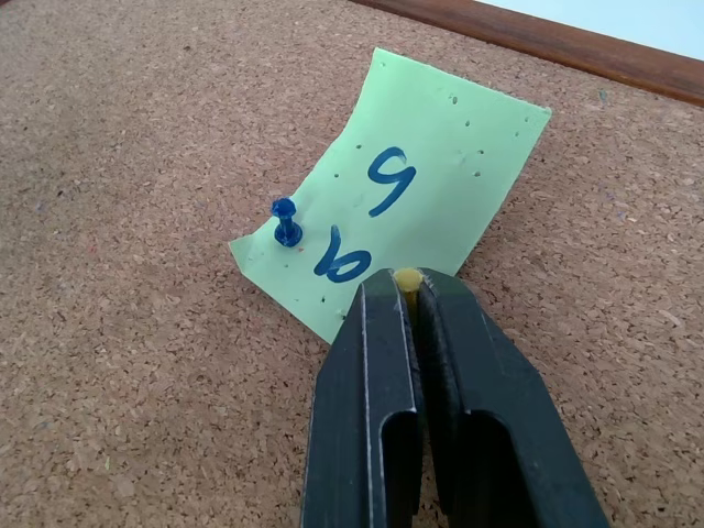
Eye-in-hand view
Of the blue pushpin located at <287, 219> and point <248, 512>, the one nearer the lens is point <248, 512>.
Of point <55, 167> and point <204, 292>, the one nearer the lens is point <204, 292>.
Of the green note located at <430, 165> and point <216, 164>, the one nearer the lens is the green note located at <430, 165>.
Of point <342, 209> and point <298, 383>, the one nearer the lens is point <298, 383>.
